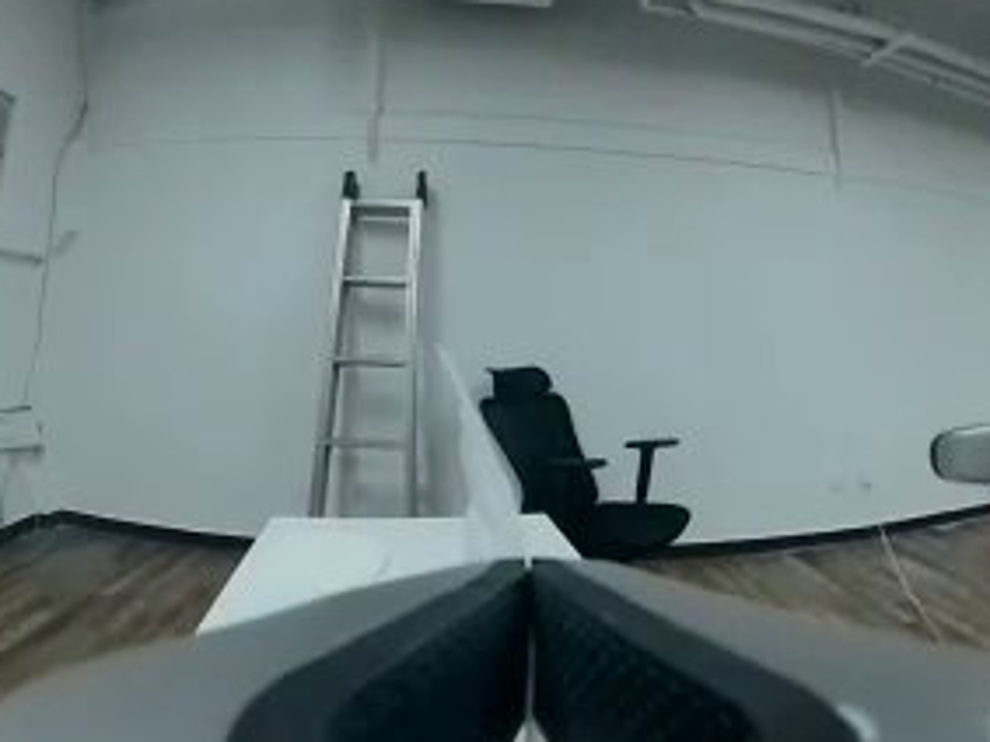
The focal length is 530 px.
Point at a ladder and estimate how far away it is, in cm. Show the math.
Pixel: (351, 348)
Edges: (330, 343), (418, 345)
Apparent span = sqrt((418 - 330)^2 + (345 - 343)^2) = 88 px
Real span: about 40.0 cm
Depth = focal length * real span / apparent span = 530 * 40.0 / 88 = 240.9 cm
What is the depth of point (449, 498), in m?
2.302
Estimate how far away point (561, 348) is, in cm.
238.6
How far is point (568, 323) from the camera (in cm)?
239.4
